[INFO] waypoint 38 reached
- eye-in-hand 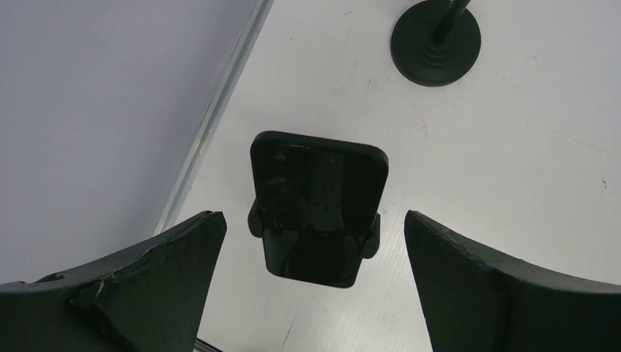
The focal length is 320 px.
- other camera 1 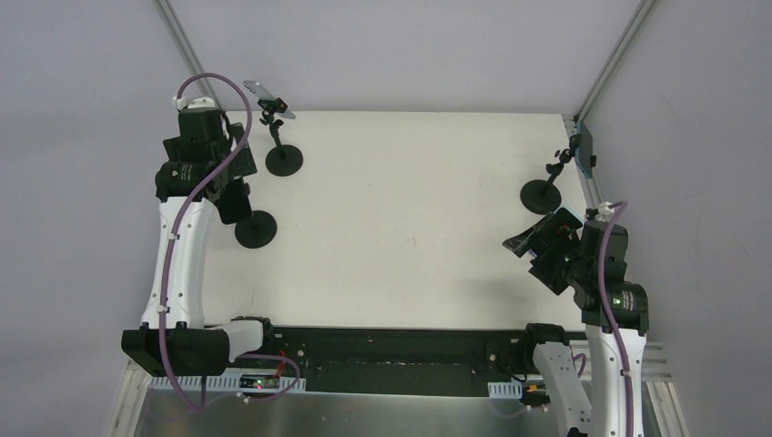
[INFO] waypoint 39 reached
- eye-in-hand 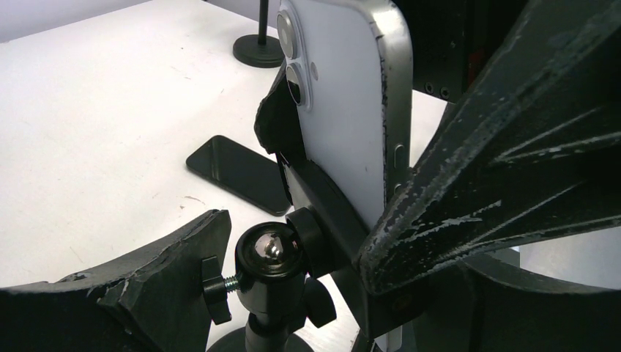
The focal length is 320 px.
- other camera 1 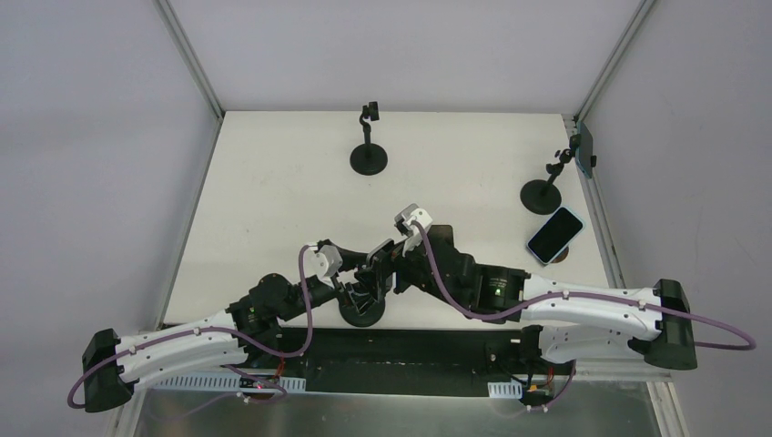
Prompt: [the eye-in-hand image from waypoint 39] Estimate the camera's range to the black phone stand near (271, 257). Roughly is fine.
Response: 11cm

